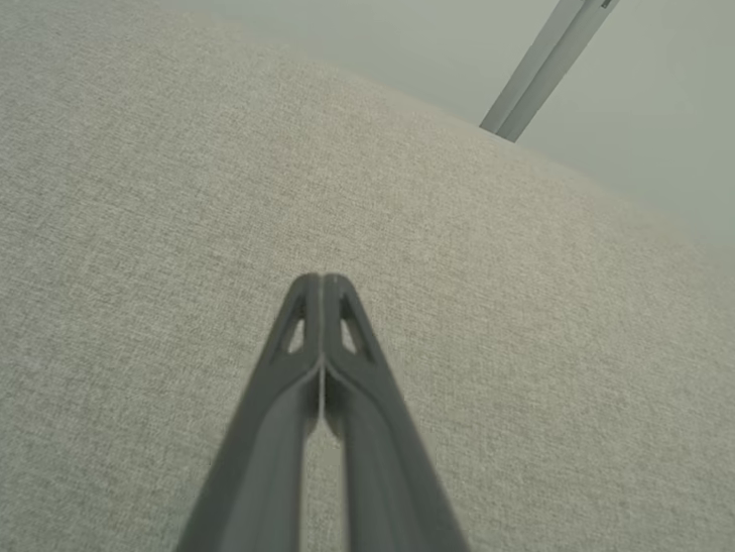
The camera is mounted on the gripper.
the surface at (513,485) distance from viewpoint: 7.8in.
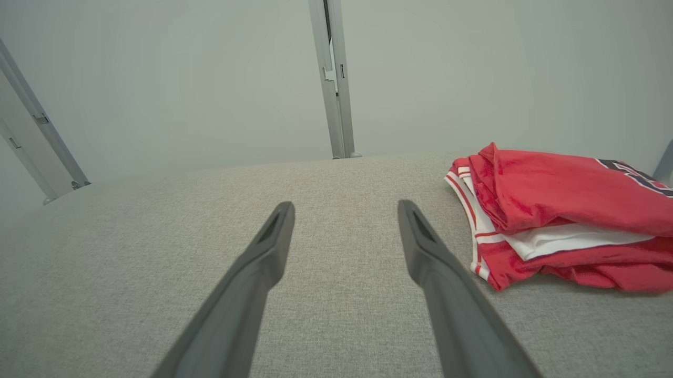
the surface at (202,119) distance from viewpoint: 31.9in.
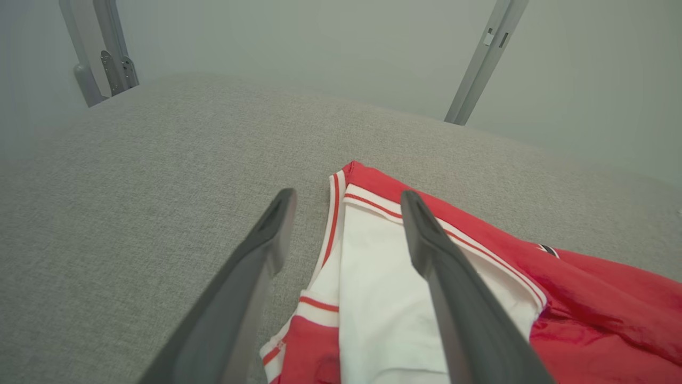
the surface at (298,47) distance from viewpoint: 27.2in.
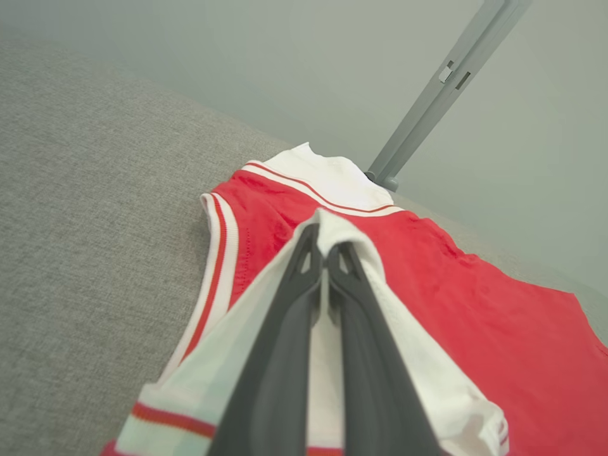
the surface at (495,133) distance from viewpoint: 24.4in.
